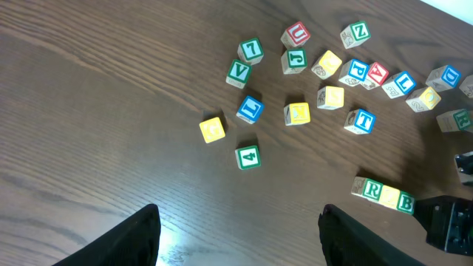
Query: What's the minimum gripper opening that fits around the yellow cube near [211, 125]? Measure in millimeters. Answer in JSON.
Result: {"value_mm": 30}
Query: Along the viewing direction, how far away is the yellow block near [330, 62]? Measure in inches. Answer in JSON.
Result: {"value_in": 14.9}
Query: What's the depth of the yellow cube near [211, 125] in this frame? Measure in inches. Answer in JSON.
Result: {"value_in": 13.7}
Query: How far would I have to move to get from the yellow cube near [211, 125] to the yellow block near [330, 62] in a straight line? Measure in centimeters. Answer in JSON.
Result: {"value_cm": 21.3}
